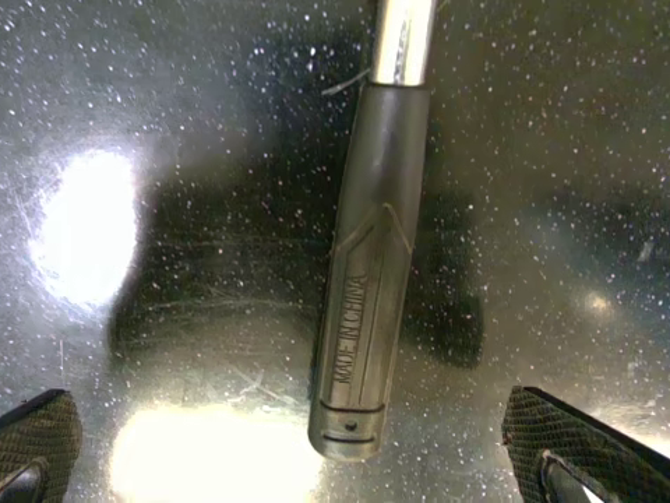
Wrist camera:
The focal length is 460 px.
### Quick one: depth of pixel <588, 387> in cm? Just the number.
12

### Quick one: depth of the hammer located at <371, 280> in cm? Just the number.
9

### Quick one: depth of pixel <147, 44> in cm? Just the number.
9

### Quick one: depth of pixel <299, 32> in cm? Just the number.
9

### Quick one: depth of pixel <243, 221> in cm? Just the number.
10

### Quick one: depth of pixel <292, 447> in cm? Just the number.
12

### With pixel <249, 49> as zero, what's the depth of pixel <197, 457> in cm? Just the number.
3

### Not the pixel distance, the real one: how far is pixel <299, 32> from the hammer located at <371, 280> in cm? Just the number.
5

